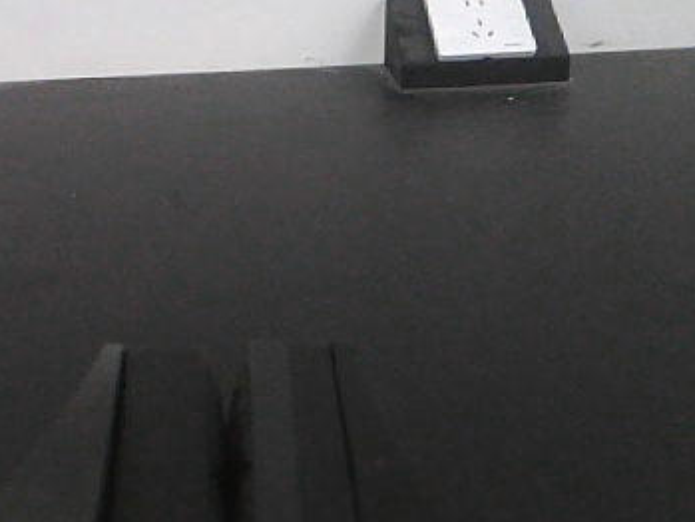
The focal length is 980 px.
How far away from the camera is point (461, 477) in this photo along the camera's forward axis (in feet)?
1.279

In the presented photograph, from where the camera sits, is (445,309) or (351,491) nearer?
(351,491)

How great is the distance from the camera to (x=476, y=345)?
0.472m

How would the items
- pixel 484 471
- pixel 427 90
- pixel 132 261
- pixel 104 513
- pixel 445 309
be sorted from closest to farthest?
pixel 104 513, pixel 484 471, pixel 445 309, pixel 132 261, pixel 427 90

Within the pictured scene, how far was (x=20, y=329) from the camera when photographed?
0.476m

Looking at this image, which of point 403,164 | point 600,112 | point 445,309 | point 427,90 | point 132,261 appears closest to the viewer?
point 445,309

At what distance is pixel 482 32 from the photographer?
33.36 inches

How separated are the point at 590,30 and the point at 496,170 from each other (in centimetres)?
32.5

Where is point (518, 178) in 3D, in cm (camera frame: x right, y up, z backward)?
(11.0, 5.4, -65.9)

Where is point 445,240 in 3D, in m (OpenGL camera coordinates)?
(0.055, 0.012, -0.574)

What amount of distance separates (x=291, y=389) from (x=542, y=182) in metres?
0.568

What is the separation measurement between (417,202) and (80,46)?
0.403 m

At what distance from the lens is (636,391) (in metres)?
0.444

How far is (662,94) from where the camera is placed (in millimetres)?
825

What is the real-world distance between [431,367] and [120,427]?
1.186 feet

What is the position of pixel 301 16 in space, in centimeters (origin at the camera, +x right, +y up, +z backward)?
(-4.0, 22.1, -88.2)

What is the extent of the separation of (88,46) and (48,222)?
326 mm

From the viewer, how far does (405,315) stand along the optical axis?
496 millimetres

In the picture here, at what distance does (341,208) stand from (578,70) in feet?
1.202

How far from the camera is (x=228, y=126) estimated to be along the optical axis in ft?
2.475

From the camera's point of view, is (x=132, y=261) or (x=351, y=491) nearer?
(x=351, y=491)

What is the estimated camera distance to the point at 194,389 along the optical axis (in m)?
0.108

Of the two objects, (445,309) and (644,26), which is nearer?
(445,309)
